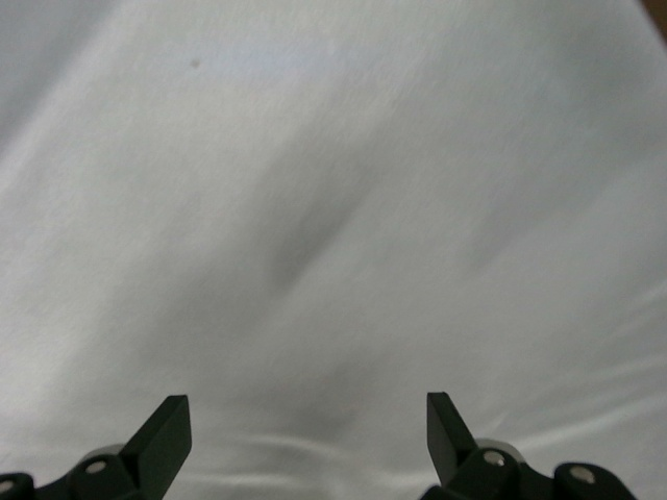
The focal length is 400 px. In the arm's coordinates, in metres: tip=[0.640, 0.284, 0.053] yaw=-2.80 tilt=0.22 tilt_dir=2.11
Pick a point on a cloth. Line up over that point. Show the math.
Cloth: pixel (334, 209)
Spot straight below the gripper: (310, 329)
Gap right in the image ≈ 0.013 m
Gap up in the image ≈ 0.064 m
Image right, in the arm's axes = (cos(yaw), sin(yaw)) = (cos(-2.80), sin(-2.80)) = (-0.942, -0.335)
Image up, in the arm's axes = (-sin(yaw), cos(yaw)) = (0.335, -0.942)
Move = gap right * image right + gap up * image up = 0.013 * (-0.942, -0.335) + 0.064 * (0.335, -0.942) = (0.009, -0.065) m
Goal = tip + move = (0.640, 0.284) + (0.009, -0.065) = (0.649, 0.219) m
Distance to move = sqrt(0.009^2 + (-0.065)^2) = 0.066 m
Lined up to begin with (within 0.02 m)? 0.066 >= 0.02, so no
